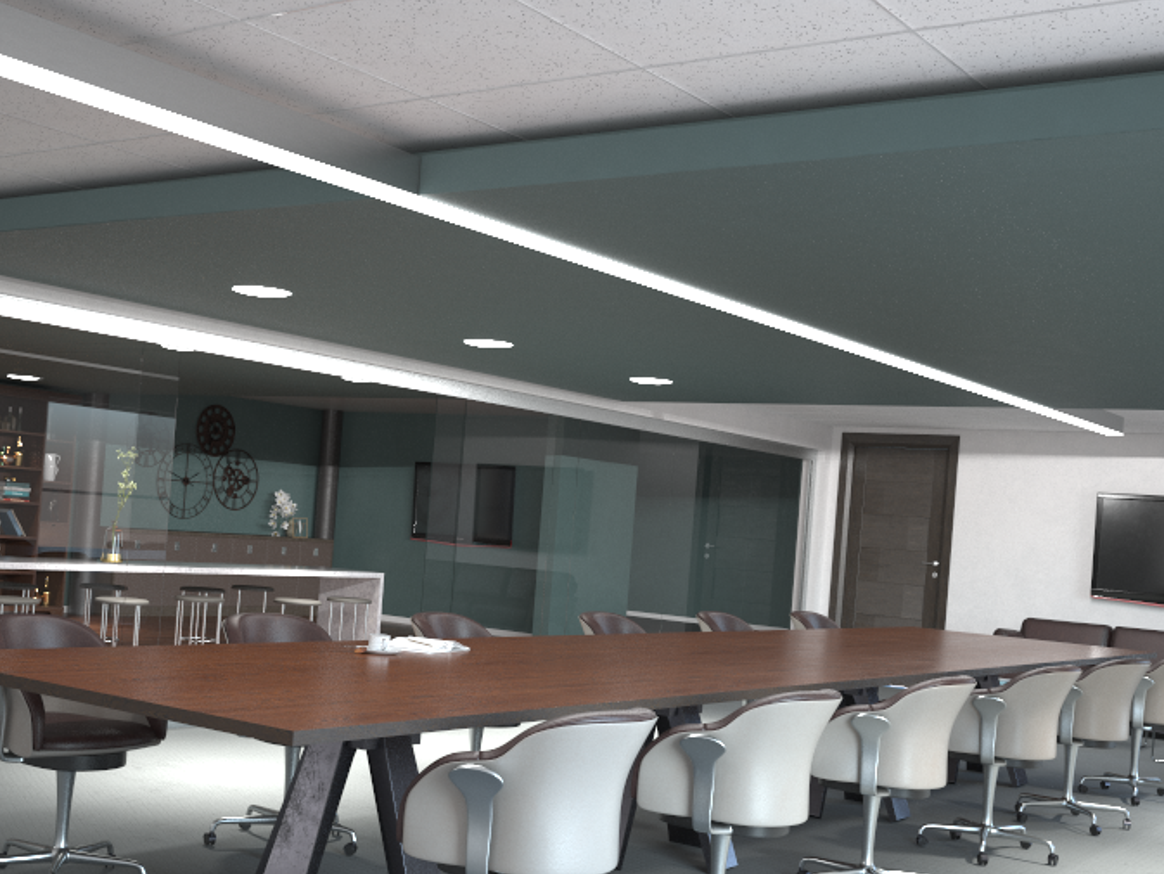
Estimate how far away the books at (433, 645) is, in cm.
505.1
